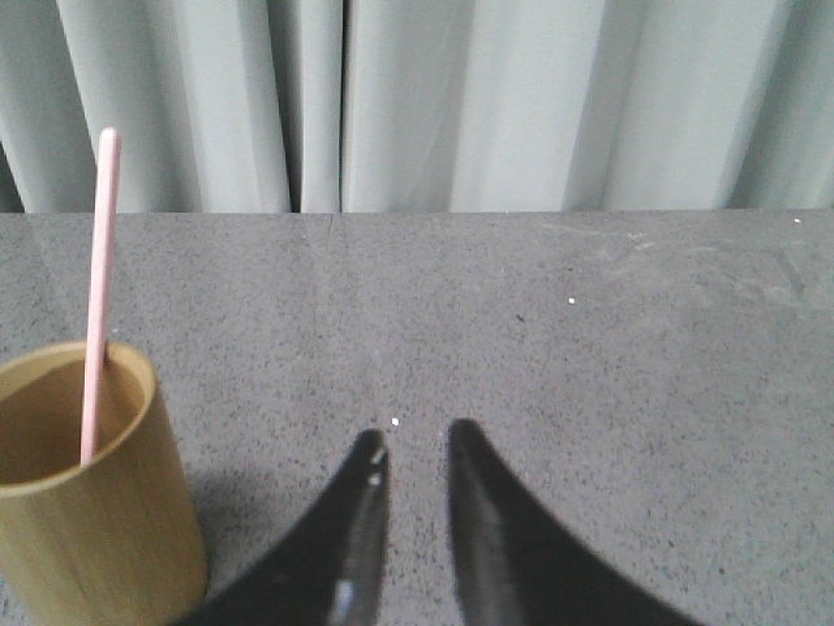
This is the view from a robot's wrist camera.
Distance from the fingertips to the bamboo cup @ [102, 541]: 7.4 inches.
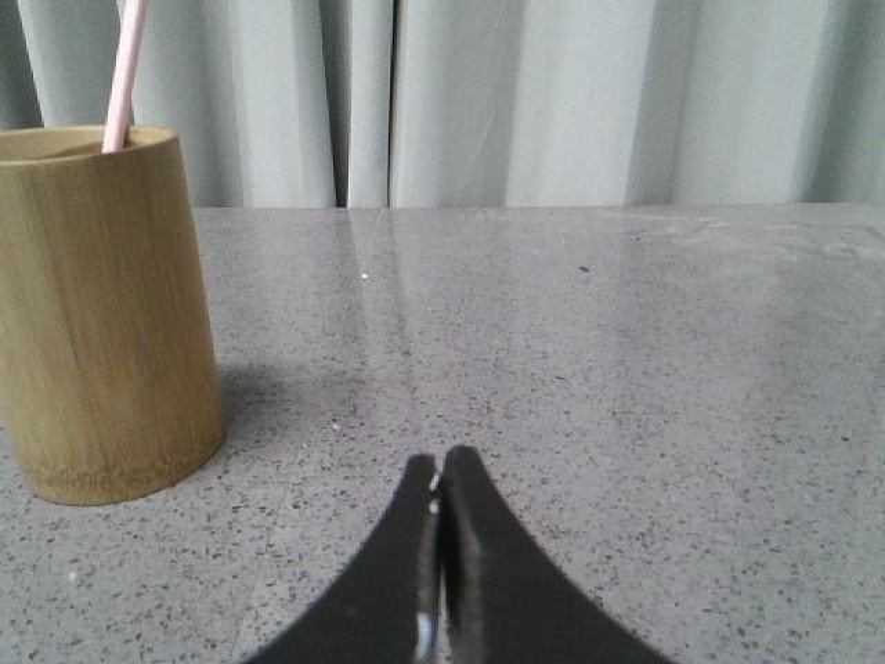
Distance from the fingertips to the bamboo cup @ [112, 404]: 6.8 inches.
